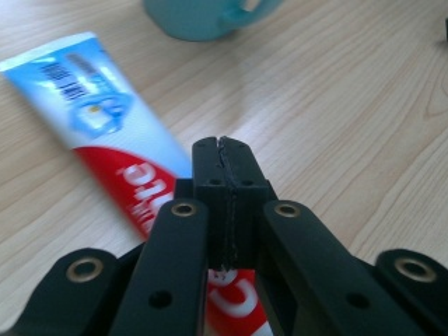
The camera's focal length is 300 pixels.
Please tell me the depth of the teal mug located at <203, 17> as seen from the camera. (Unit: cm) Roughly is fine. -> 19
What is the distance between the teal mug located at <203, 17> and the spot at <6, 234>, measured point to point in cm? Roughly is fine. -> 16
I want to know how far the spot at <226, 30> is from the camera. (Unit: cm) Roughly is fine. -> 20
